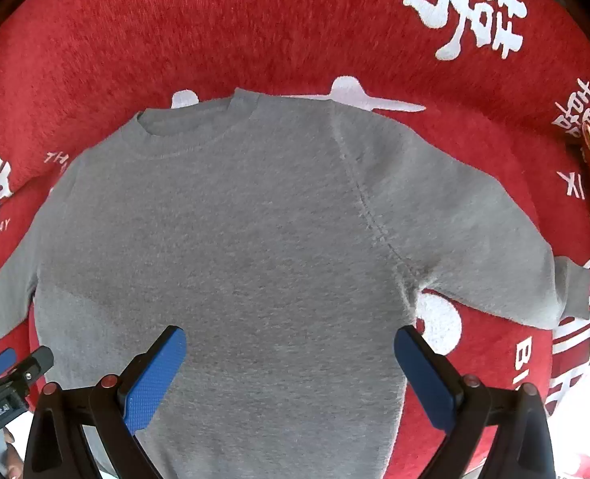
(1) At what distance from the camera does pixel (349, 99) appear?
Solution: 241mm
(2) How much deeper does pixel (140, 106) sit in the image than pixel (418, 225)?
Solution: 43mm
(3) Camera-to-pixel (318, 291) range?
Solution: 179mm
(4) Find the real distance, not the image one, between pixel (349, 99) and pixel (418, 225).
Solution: 159mm
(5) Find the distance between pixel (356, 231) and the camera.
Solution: 192mm
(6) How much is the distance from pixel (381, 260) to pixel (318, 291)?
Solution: 54mm
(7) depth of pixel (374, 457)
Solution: 133mm
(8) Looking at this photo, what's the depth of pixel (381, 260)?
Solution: 183mm
